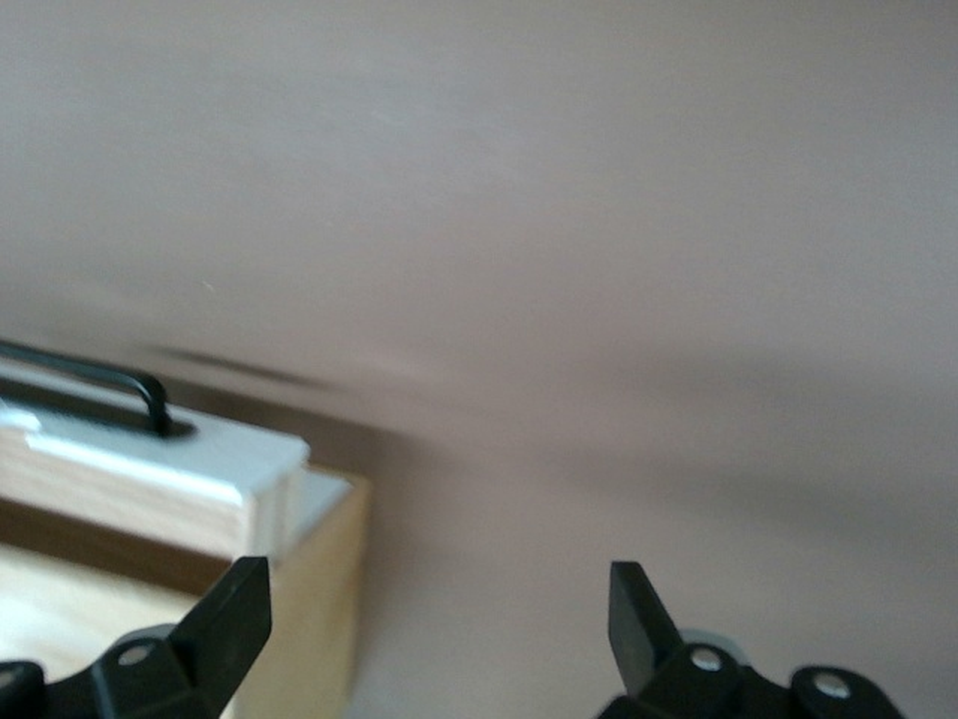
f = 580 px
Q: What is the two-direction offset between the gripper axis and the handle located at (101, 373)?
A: 22.6 centimeters to the left; 2.9 centimeters up.
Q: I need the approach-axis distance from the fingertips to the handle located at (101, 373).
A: 20.3 centimeters.
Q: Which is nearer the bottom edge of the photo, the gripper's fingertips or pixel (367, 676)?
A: Pixel (367, 676).
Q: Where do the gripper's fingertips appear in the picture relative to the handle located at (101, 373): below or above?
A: Below.
